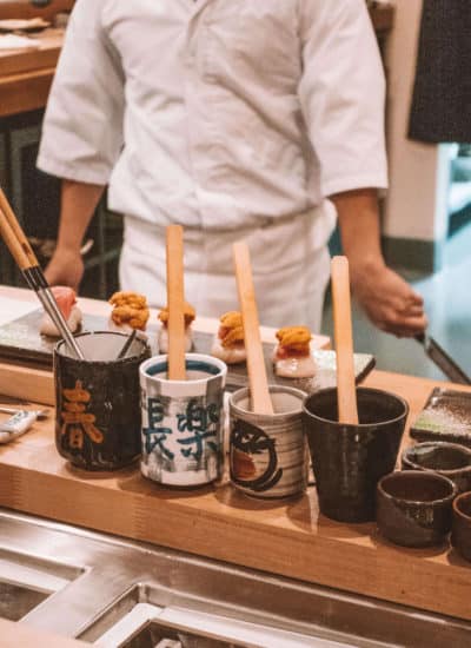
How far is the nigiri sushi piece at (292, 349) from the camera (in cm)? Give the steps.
Endpoints: (294, 326), (294, 379)
Physical size ≈ 5.3 cm
Apparent size = 379 - 326 = 53 px
Focal length ≈ 1840 px
Depth = focal length * physical size / apparent size = 1840 * 5.3 / 53 = 184.0 cm
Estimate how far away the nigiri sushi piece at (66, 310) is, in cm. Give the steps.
Endpoints: (56, 286), (56, 340)
Physical size ≈ 5.8 cm
Apparent size = 340 - 286 = 54 px
Depth = focal length * physical size / apparent size = 1840 * 5.8 / 54 = 197.6 cm
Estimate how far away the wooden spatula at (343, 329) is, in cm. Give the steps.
Endpoints: (338, 256), (349, 425)
Physical size ≈ 14.6 cm
Apparent size = sqrt((349 - 338)^2 + (425 - 256)^2) = 169 px
Depth = focal length * physical size / apparent size = 1840 * 14.6 / 169 = 159.0 cm
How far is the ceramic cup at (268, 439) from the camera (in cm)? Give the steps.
Endpoints: (270, 385), (270, 498)
Physical size ≈ 10.0 cm
Apparent size = 498 - 385 = 113 px
Depth = focal length * physical size / apparent size = 1840 * 10.0 / 113 = 162.8 cm
